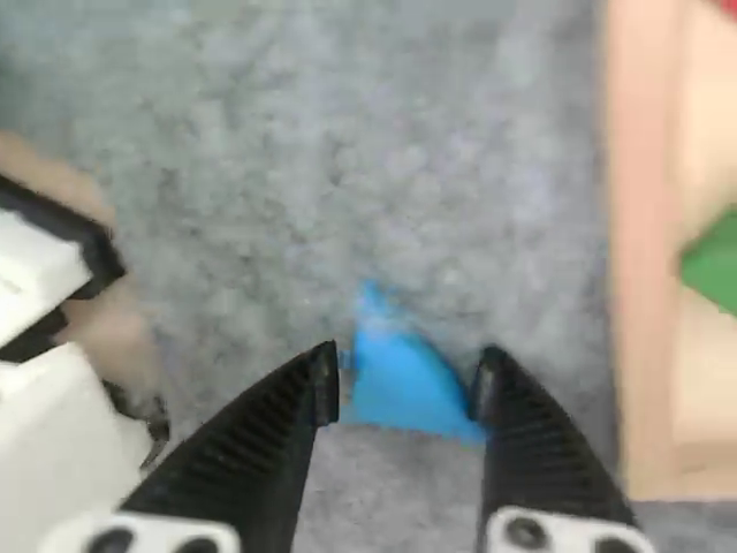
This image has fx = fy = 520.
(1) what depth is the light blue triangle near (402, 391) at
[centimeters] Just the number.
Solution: 12
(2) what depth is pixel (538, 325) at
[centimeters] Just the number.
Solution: 11
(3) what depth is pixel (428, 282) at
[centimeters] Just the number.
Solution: 11
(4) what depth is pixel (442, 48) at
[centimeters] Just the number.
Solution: 9
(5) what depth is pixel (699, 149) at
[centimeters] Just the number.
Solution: 9
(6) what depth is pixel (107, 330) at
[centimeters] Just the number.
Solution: 14
